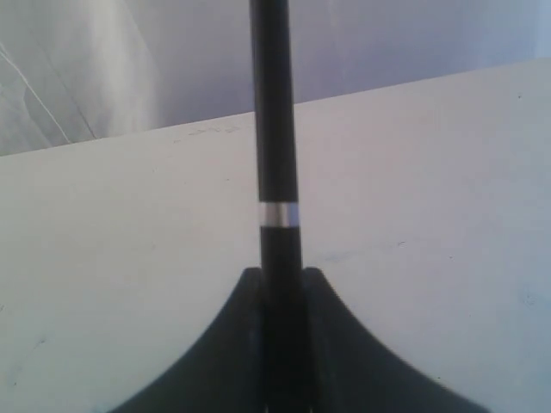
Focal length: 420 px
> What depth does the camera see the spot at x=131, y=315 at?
0.347m
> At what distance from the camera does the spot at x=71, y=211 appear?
0.482m
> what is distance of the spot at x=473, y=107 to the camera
0.448m
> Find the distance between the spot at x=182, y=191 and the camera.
0.460m
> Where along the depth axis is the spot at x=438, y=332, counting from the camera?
0.276m
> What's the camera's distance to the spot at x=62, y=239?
0.445m
